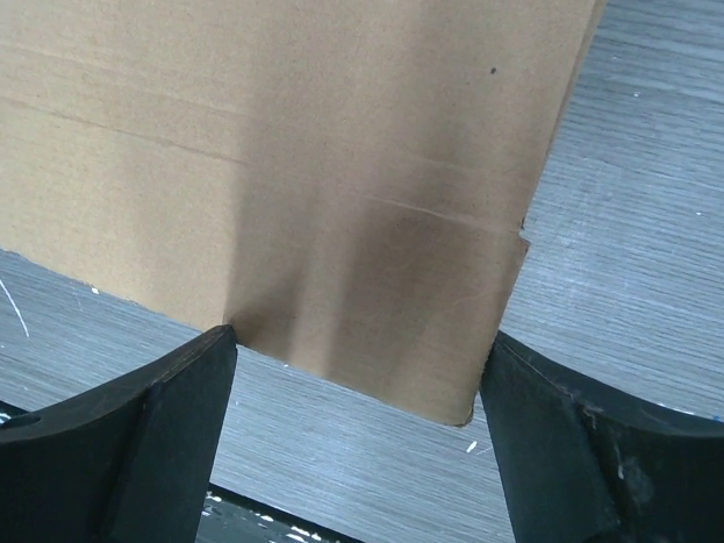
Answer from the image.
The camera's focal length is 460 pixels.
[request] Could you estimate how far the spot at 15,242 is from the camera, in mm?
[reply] 159 millimeters
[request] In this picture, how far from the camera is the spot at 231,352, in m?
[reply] 0.146 meters
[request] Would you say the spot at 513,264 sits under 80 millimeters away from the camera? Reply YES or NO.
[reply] NO
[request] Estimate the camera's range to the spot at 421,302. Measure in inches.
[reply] 5.1 inches
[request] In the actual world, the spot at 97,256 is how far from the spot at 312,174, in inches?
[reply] 3.3 inches
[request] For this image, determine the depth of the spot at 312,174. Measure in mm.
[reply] 126 millimeters
